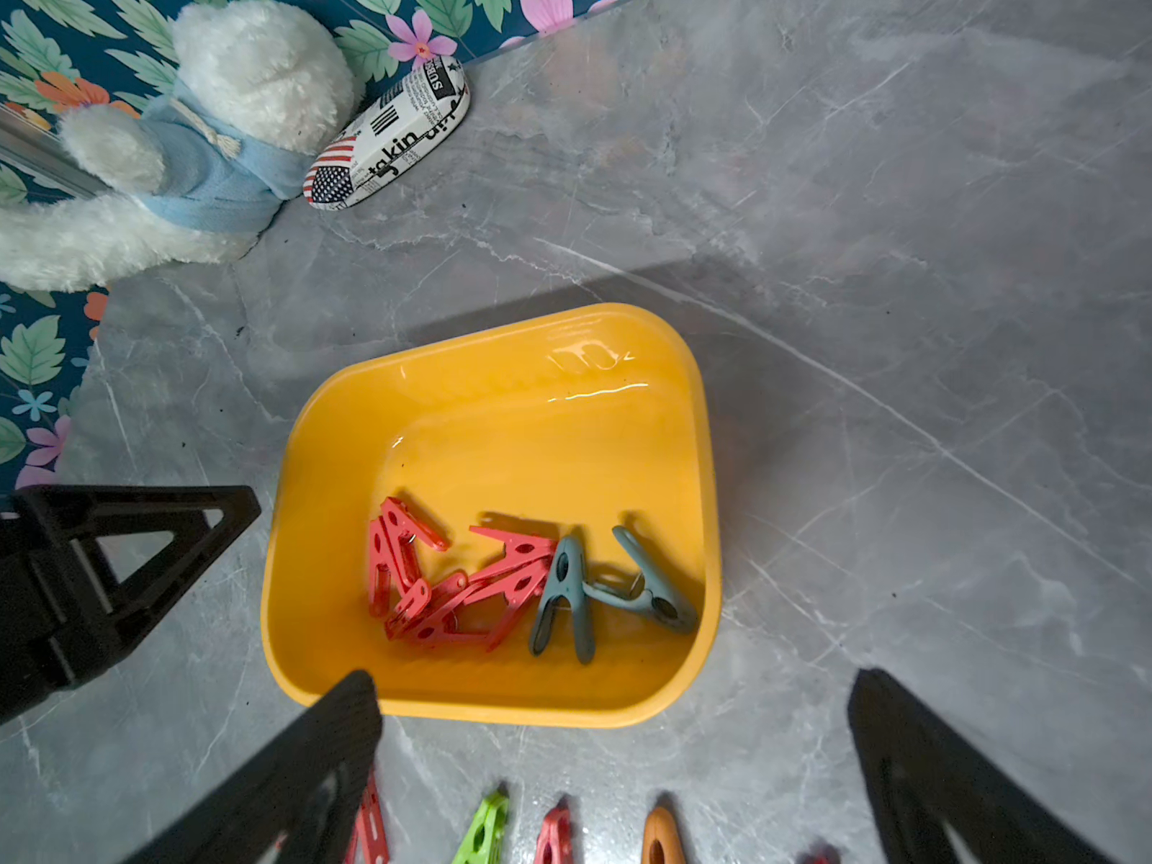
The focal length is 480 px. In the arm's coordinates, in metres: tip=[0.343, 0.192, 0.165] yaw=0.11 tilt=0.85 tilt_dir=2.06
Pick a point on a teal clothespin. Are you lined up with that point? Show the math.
Teal clothespin: pixel (660, 601)
Going straight down, the gripper lands at: (697, 649)
Gap right in the image ≈ -0.030 m
Gap up in the image ≈ 0.014 m
Image right, in the arm's axes = (cos(yaw), sin(yaw)) = (cos(0.11), sin(0.11)) = (0.994, 0.110)
Image up, in the arm's axes = (-sin(yaw), cos(yaw)) = (-0.110, 0.994)
Move = gap right · image right + gap up · image up = -0.030 · (0.994, 0.110) + 0.014 · (-0.110, 0.994) = (-0.031, 0.011) m
Goal = tip + move = (0.343, 0.192) + (-0.031, 0.011) = (0.312, 0.203) m
Distance to move = √((-0.031)² + 0.011²) = 0.033 m
Lined up (within 0.02 m)? 0.033 ≥ 0.02, so no
